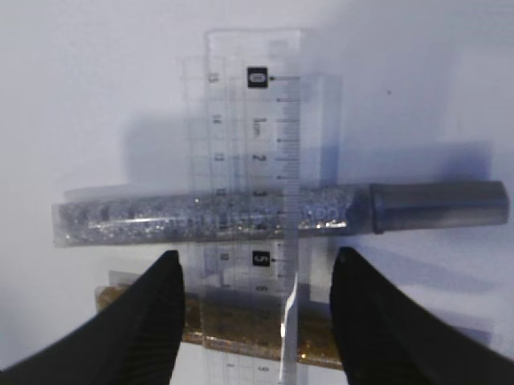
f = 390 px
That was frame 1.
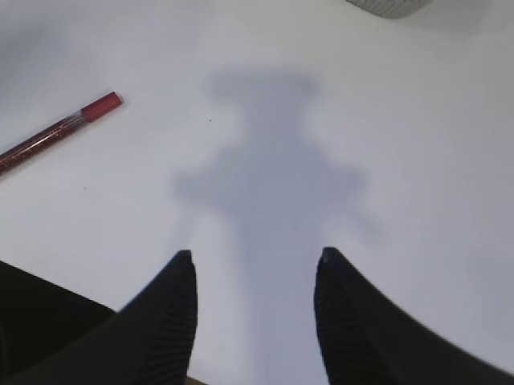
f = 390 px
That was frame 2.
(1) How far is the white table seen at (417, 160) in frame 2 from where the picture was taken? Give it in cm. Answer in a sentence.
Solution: The image puts the white table seen at (417, 160) in frame 2 at a depth of 37.2 centimeters.
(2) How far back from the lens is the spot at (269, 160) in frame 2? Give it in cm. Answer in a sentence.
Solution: Relative to the camera, the spot at (269, 160) in frame 2 sits at a depth of 35.8 centimeters.
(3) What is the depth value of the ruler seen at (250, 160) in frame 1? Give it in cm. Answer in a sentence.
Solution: The ruler seen at (250, 160) in frame 1 appears at a camera distance of 11.4 centimeters.
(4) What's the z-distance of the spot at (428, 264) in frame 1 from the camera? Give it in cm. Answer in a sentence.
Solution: The camera sees the spot at (428, 264) in frame 1 at a depth of 12.0 centimeters.
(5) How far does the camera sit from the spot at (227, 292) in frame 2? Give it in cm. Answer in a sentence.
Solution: The spot at (227, 292) in frame 2 has a depth from the camera of 33.5 centimeters.
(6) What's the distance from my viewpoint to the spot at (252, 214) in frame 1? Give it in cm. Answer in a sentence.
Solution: The spot at (252, 214) in frame 1 lies at roughly 11.5 centimeters from the camera.
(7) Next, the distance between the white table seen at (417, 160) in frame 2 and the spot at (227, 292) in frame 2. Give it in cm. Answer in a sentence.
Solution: The direct distance between the white table seen at (417, 160) in frame 2 and the spot at (227, 292) in frame 2 works out to 21.2 centimeters.
